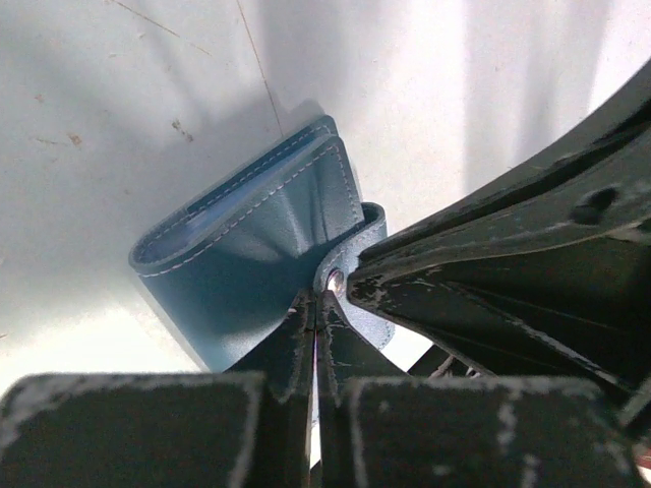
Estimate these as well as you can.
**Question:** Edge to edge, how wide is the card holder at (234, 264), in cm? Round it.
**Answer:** 4

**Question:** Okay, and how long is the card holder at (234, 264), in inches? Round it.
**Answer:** 3

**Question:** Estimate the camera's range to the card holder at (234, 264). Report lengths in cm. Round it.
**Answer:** 12

